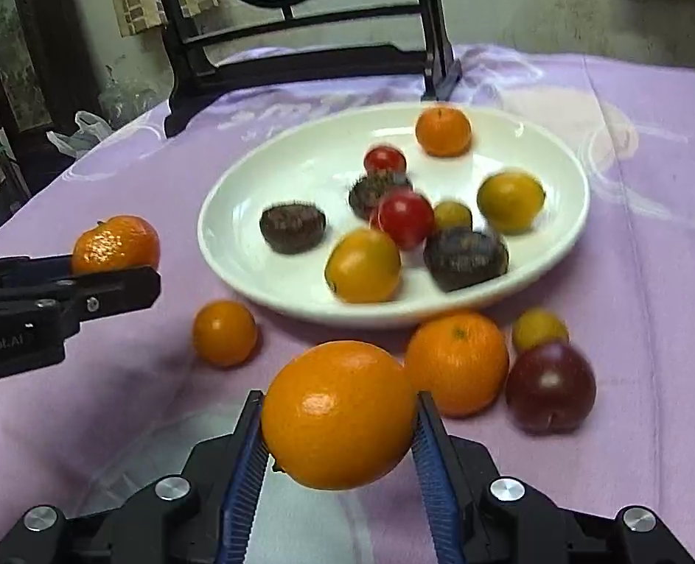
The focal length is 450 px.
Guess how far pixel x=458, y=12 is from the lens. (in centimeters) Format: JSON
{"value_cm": 92.6}
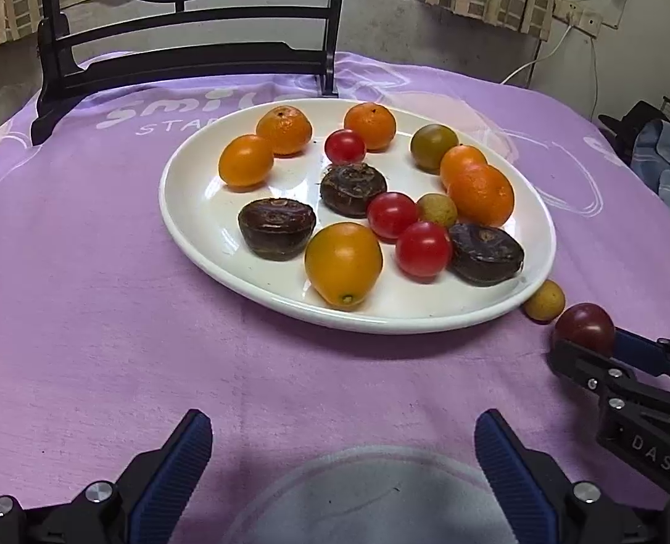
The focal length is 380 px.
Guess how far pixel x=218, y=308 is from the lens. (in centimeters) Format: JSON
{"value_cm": 18.8}
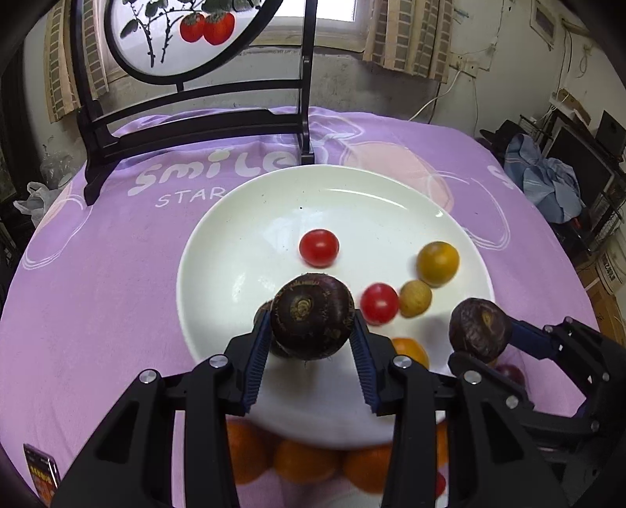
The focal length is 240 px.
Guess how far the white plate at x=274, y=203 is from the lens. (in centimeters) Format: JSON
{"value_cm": 23.2}
